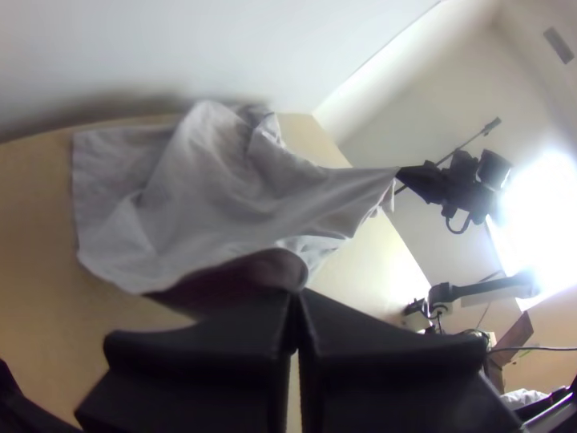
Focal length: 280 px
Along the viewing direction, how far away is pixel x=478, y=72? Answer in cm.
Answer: Close to 126.6 cm.
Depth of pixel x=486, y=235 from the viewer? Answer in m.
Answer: Its depth is about 1.331 m.
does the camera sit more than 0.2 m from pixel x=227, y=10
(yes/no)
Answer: yes
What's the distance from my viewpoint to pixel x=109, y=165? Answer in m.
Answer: Depth: 0.331 m.
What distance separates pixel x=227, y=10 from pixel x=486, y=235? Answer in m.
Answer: Just about 1.654 m.
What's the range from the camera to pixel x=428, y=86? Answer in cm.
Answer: It's 147.9 cm away.
